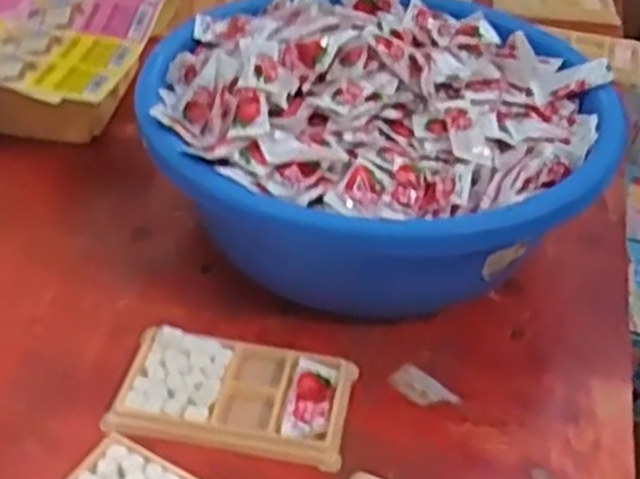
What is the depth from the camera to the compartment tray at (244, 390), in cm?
53.3
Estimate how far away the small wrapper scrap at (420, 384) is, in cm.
55.4
